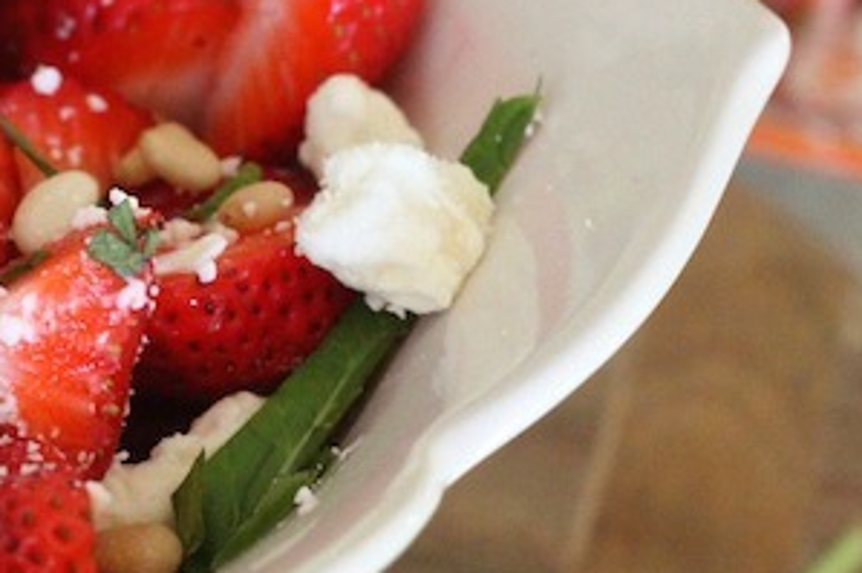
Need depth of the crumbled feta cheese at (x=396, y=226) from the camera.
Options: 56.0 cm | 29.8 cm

29.8 cm

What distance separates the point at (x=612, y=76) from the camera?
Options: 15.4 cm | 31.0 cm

31.0 cm

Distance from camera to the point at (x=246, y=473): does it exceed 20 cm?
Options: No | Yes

Yes

